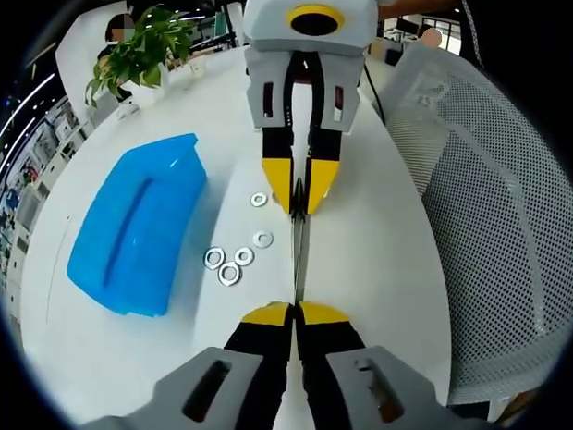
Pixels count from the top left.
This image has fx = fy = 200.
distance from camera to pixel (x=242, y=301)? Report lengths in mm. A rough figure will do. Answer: 126 mm.
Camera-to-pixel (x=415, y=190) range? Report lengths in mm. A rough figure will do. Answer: 166 mm.
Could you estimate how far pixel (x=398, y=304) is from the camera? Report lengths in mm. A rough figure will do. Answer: 112 mm.
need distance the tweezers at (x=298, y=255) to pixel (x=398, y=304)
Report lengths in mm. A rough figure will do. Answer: 85 mm.
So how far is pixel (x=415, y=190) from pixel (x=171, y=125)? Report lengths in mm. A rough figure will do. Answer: 413 mm.
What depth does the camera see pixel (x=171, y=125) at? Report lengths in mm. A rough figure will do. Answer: 306 mm.
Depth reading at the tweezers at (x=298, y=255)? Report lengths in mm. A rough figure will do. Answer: 143 mm.
